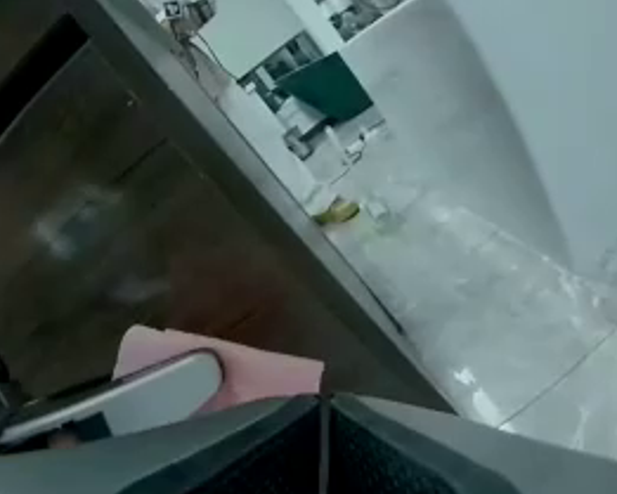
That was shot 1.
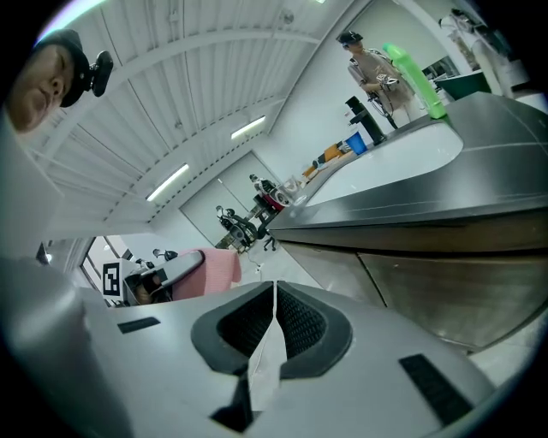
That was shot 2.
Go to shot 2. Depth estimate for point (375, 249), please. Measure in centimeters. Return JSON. {"value_cm": 17.6}
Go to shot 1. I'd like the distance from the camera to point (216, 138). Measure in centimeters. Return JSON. {"value_cm": 20.9}
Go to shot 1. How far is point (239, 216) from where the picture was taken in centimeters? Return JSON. {"value_cm": 22.5}
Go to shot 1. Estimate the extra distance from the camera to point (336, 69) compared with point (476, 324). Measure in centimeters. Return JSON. {"value_cm": 200.7}
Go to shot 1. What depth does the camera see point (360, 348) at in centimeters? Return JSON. {"value_cm": 27.6}
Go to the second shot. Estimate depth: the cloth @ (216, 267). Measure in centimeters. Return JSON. {"value_cm": 18.5}
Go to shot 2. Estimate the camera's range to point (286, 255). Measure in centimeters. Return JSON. {"value_cm": 184.5}
